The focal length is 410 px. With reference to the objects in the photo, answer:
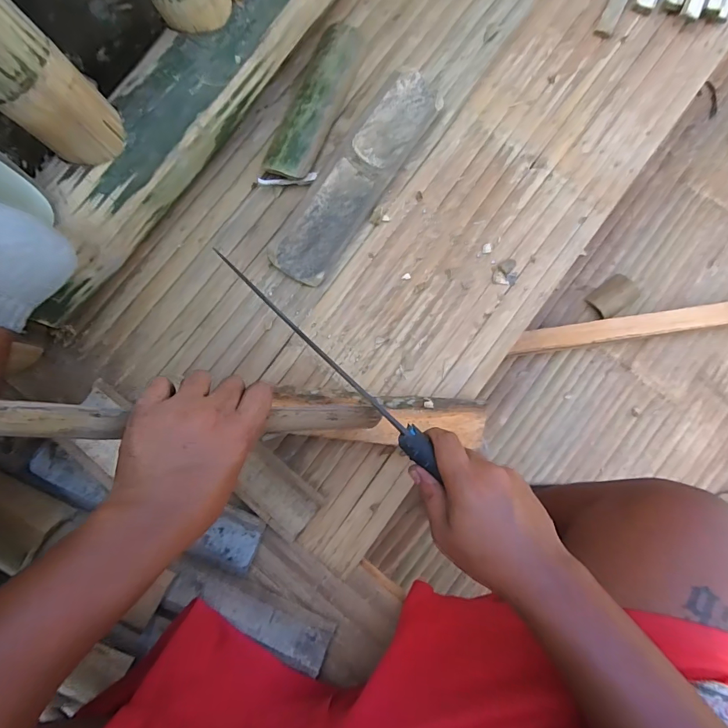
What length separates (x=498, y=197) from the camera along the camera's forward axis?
501 millimetres

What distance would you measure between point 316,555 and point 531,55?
2.186ft

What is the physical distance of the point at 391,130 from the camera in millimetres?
493

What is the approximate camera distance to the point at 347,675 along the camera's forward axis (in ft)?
1.407

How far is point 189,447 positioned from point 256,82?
42.4 cm

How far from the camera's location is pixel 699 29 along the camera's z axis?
0.514 meters

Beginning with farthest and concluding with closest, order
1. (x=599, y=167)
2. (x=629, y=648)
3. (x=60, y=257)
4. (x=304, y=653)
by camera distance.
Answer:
(x=599, y=167) → (x=304, y=653) → (x=60, y=257) → (x=629, y=648)

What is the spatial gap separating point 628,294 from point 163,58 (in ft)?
3.195

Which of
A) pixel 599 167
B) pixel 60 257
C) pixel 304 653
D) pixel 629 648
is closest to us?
pixel 629 648

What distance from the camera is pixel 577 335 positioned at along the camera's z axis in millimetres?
891

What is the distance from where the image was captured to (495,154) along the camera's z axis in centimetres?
50.5

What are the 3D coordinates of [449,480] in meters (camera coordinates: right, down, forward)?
(0.066, 0.089, 0.311)

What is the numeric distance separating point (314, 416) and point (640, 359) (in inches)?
34.83

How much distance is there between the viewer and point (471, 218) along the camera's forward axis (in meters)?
0.498

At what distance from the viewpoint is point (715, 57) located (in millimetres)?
510

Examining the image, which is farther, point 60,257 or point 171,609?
point 171,609

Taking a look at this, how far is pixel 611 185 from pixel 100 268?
0.602 metres

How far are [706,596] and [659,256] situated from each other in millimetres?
864

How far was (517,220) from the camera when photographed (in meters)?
0.497

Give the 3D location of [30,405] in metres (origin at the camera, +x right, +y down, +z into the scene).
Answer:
(-0.211, 0.026, 0.257)

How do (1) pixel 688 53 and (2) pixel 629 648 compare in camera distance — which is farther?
(1) pixel 688 53

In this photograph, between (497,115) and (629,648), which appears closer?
(629,648)

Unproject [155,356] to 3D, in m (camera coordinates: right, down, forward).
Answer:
(-0.252, -0.009, 0.491)
